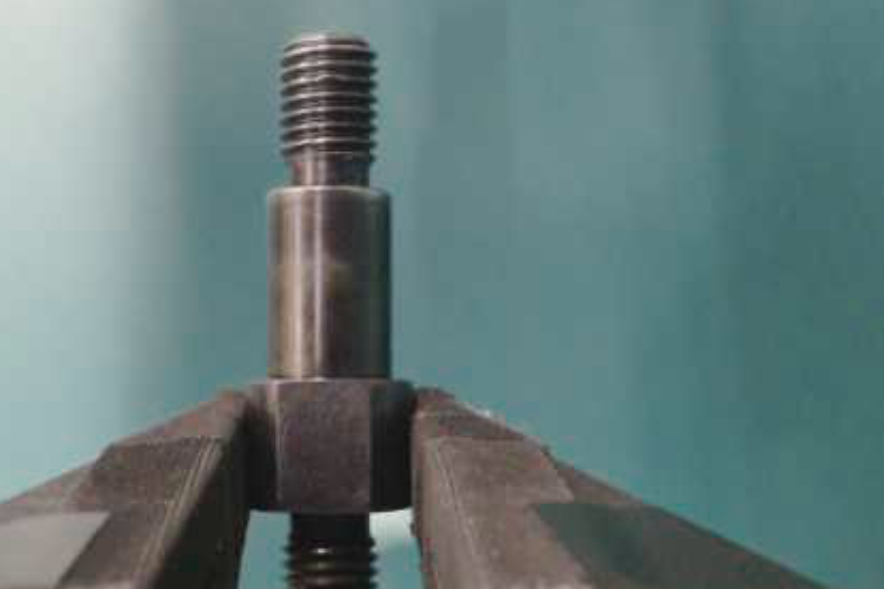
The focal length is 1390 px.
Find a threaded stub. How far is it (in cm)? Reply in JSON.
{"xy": [323, 67], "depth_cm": 15.5}
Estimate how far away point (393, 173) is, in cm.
21.8
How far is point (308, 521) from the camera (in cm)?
15.7
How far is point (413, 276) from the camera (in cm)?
21.5
